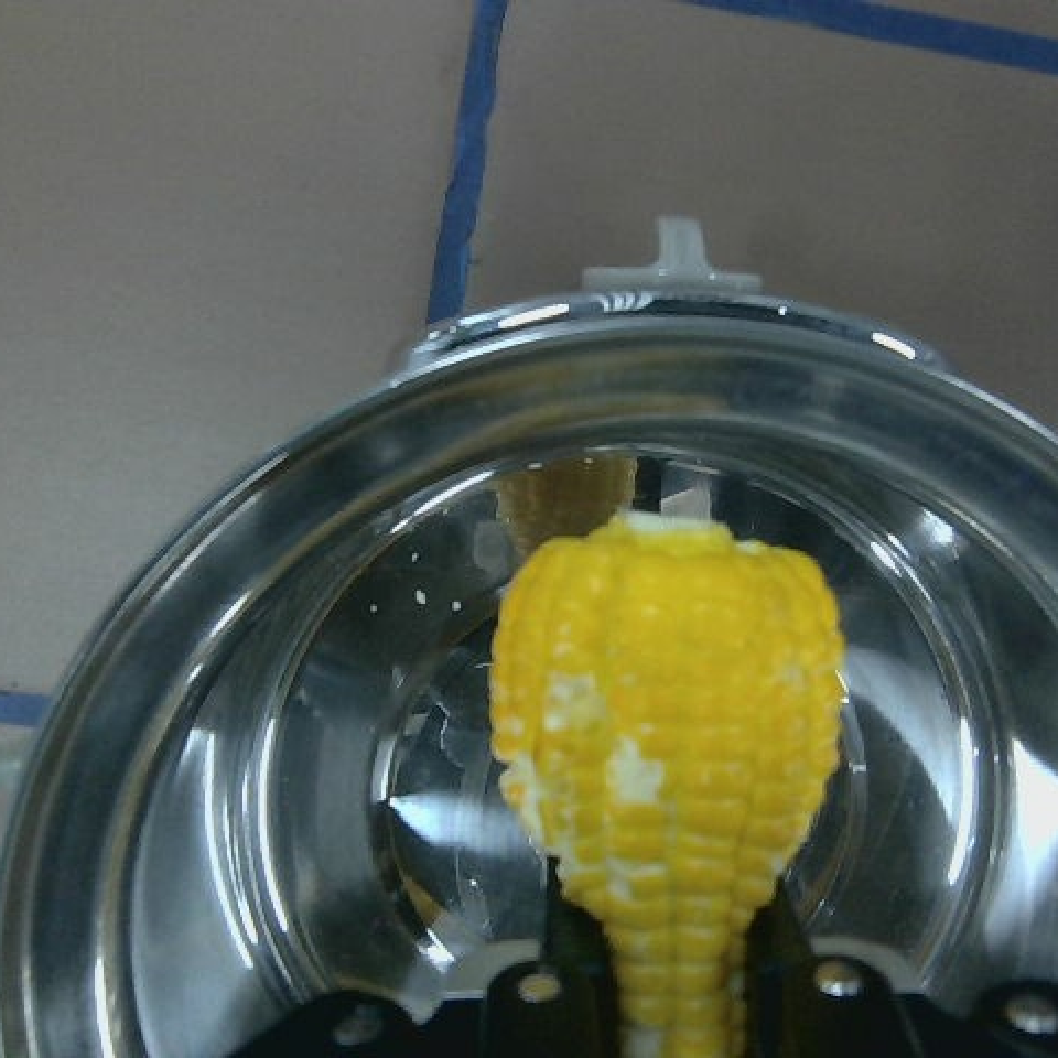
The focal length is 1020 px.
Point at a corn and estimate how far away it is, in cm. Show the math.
Pixel: (666, 651)
Endpoints: (501, 780), (822, 793)
Size in pixels = √((822 − 501)² + (793 − 780)²) = 321 px
Physical size ≈ 4.2 cm
Distance from the camera = focal length × physical size ÷ size in pixels = 1020 × 4.2 ÷ 321 = 13.3 cm
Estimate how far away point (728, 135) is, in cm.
29.6
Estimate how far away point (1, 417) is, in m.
0.296
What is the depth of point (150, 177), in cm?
29.0
